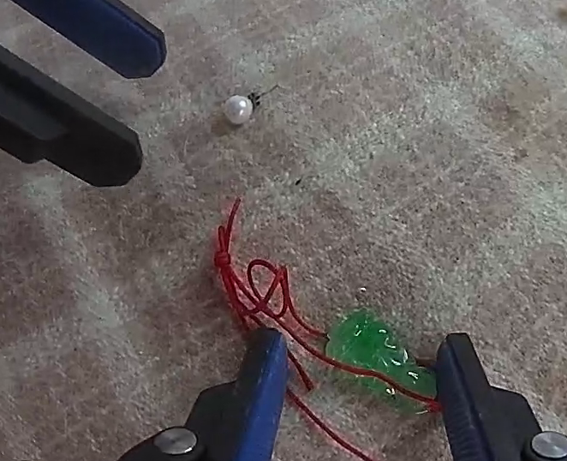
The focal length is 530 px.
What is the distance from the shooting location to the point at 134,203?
15.2cm

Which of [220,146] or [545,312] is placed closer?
[545,312]

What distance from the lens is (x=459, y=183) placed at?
0.140 meters

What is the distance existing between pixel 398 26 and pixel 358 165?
58 mm

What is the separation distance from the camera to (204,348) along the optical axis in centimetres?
13.2

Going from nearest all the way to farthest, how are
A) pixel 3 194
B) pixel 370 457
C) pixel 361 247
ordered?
pixel 370 457 → pixel 361 247 → pixel 3 194

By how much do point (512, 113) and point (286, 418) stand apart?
4.32 inches

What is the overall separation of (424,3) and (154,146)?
0.105m

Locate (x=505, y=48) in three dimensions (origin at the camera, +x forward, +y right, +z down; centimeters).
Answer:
(15.8, 7.3, -6.1)

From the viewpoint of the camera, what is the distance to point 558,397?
11.3 cm

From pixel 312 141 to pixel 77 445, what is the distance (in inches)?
4.24

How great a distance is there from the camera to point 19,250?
15.1cm

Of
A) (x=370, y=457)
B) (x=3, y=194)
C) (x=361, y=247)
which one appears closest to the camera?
(x=370, y=457)

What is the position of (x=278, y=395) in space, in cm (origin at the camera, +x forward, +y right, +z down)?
(10.8, -0.2, 3.5)

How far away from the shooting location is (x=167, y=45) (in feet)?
0.580

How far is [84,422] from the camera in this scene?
127mm

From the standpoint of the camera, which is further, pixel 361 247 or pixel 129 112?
pixel 129 112

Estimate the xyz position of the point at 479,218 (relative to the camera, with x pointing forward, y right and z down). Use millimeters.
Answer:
(135, 52, -3)

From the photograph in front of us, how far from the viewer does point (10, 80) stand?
0.327ft

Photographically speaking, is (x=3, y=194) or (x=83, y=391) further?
(x=3, y=194)

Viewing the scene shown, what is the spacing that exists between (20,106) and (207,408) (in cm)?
7.3

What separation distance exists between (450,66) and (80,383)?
0.478 ft

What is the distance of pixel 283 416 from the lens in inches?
4.81
